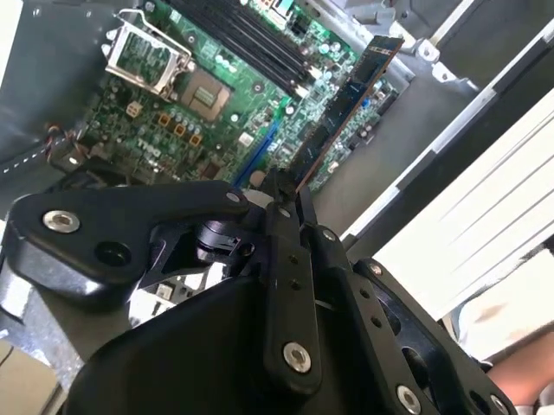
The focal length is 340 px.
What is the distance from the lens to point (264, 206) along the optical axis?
5.10 inches

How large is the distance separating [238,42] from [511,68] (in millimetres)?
224

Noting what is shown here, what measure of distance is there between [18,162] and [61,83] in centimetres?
7.4

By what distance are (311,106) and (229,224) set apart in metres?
0.272

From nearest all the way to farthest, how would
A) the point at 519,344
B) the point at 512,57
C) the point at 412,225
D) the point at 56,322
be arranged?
1. the point at 56,322
2. the point at 512,57
3. the point at 412,225
4. the point at 519,344

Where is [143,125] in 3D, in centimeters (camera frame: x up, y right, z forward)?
(8.6, -14.1, 36.1)

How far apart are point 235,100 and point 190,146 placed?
0.236 ft

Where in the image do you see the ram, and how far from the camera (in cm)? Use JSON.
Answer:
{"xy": [347, 107], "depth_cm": 14.3}

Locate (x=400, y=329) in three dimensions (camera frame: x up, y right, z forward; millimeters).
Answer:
(-36, 36, 99)

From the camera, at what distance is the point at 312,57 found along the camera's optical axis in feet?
1.072

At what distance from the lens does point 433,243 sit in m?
0.445

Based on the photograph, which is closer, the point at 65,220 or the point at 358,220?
the point at 65,220

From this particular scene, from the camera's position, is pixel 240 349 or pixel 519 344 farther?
pixel 519 344

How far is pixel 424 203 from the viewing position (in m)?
0.225

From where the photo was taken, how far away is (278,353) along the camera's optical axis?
0.062 metres

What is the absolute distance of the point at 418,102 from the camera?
308 mm

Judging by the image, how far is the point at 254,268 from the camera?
0.097 m

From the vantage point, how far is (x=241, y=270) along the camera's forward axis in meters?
0.108
